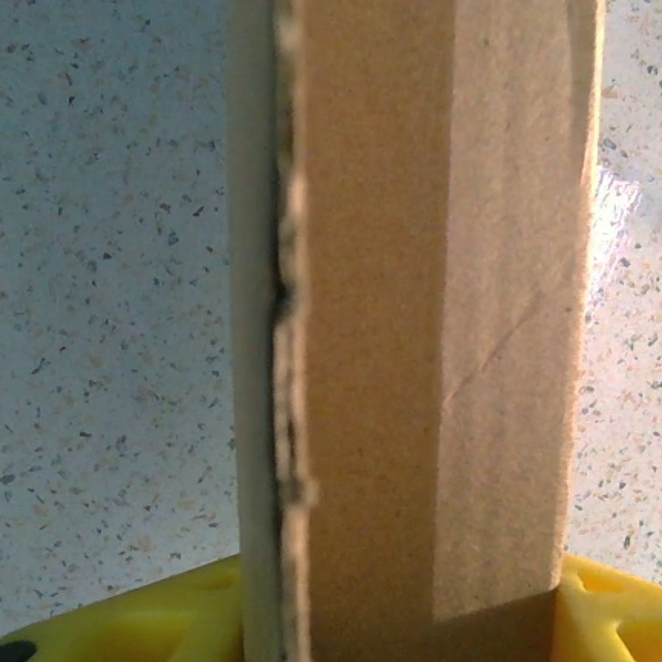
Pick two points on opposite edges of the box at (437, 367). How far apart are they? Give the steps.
True size ≈ 3.8 cm
Edge pixels: (235, 367), (576, 367)
Apparent size = 576 - 235 = 341 px
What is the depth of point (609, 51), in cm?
20.0
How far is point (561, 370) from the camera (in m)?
0.07
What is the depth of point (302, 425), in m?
0.06
